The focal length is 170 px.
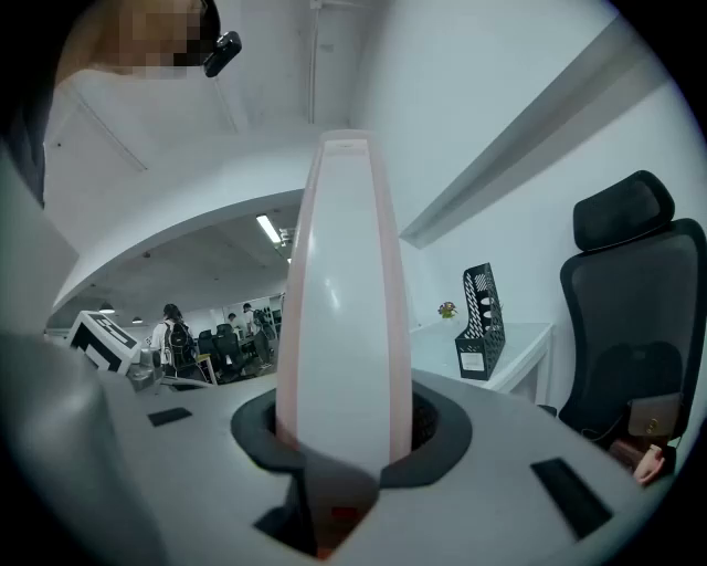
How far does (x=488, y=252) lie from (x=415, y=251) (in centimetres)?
65.1

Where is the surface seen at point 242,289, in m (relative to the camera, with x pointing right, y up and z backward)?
(-3.055, -0.208, -4.106)

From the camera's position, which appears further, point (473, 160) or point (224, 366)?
point (224, 366)

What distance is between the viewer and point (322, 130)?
5.044 feet

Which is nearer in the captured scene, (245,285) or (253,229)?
(253,229)

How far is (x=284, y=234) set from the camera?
11.361ft

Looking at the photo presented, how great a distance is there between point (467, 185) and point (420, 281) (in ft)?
2.57

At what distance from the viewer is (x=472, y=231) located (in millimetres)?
785

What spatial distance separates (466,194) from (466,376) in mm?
878

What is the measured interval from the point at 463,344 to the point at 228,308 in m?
5.17

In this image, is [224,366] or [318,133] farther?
[224,366]

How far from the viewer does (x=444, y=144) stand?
61.0 centimetres

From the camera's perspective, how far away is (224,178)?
122.4 cm

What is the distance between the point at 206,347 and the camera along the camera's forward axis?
2.17 m

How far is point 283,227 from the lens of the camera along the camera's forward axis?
3.44 m

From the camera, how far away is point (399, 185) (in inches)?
43.29

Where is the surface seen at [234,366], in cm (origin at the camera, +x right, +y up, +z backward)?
(-200.5, -143.7, -229.4)
